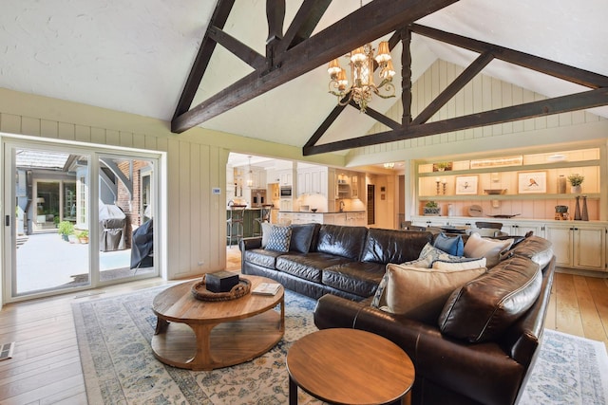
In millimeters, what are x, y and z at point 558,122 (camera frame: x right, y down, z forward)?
(4551, -1429, 4820)

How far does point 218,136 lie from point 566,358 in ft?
17.5

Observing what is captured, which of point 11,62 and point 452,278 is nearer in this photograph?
point 452,278

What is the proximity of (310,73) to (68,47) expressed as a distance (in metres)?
3.40

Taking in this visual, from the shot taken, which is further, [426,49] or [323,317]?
[426,49]

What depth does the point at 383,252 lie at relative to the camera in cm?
351

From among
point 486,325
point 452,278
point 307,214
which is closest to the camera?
point 486,325

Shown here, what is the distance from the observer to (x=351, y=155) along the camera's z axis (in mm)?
7918

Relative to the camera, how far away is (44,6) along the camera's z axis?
8.65ft

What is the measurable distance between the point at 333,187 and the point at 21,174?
663 cm

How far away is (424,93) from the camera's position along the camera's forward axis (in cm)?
648

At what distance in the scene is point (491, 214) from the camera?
5.99 metres

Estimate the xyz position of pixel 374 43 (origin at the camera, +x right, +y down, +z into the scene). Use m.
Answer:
(1.43, -3.22, 5.43)

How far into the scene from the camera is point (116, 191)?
4.28 m

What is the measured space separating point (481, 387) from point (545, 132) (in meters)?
5.70

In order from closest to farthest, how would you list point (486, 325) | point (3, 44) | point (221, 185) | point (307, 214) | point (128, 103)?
point (486, 325)
point (3, 44)
point (128, 103)
point (221, 185)
point (307, 214)

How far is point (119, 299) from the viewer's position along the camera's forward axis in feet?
11.5

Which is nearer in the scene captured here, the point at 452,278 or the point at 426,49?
the point at 452,278

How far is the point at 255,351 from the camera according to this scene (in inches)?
88.4

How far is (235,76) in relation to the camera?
4184mm

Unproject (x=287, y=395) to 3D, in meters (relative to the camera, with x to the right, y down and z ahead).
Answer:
(-0.11, 1.28, 1.79)

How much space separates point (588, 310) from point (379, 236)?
98.7 inches

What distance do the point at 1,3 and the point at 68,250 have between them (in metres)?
3.04
